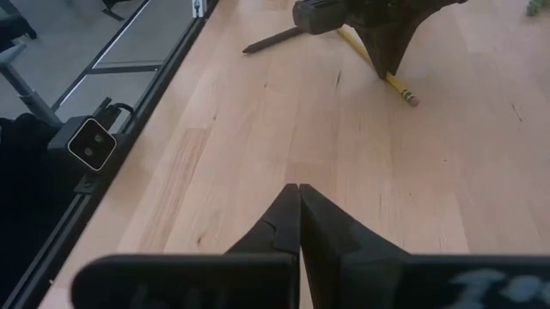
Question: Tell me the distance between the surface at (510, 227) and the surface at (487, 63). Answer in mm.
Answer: The actual distance between the surface at (510, 227) and the surface at (487, 63) is close to 193 millimeters.

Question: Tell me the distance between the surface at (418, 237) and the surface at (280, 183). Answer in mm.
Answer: The actual distance between the surface at (418, 237) and the surface at (280, 183) is close to 119 millimeters.

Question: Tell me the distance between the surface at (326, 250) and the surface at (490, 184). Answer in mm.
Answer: The actual distance between the surface at (326, 250) and the surface at (490, 184) is close to 219 millimeters.

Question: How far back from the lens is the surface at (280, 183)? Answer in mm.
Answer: The surface at (280, 183) sits 258 millimeters from the camera.

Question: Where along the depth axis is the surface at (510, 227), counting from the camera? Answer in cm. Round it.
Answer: The distance from the camera to the surface at (510, 227) is 20 centimeters.

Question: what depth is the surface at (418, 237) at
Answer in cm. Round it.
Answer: The distance from the camera to the surface at (418, 237) is 21 centimeters.

